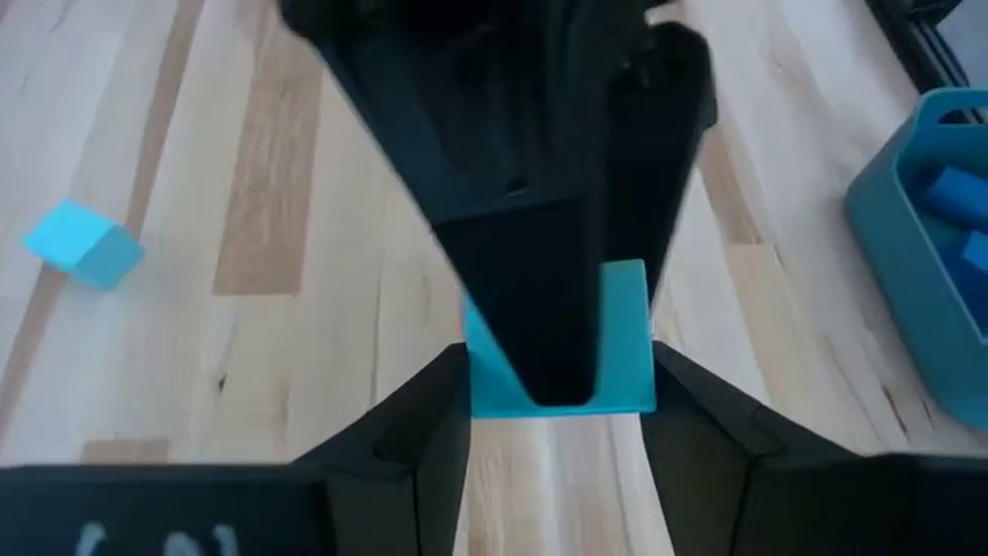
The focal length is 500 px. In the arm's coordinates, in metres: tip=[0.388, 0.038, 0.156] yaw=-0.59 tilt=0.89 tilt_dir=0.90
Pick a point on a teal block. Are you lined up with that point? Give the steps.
Teal block: at (81, 241)
Where the gripper would land if it went straight down: (551, 364)
Error right in the image ≈ -0.212 m
Error up in the image ≈ 0.101 m
Image right, in the arm's axes = (cos(yaw), sin(yaw)) = (cos(-0.59), sin(-0.59)) = (0.831, -0.556)
Image up, in the arm's axes = (-sin(yaw), cos(yaw)) = (0.556, 0.831)
Move = error right · image right + error up · image up = -0.212 · (0.831, -0.556) + 0.101 · (0.556, 0.831) = (-0.120, 0.202) m
Target = tip + move = (0.388, 0.038) + (-0.120, 0.202) = (0.268, 0.240) m
Length of the move = √((-0.120)² + 0.202²) = 0.235 m
Lined up (within 0.02 m)? 0.235 ≥ 0.02, so no
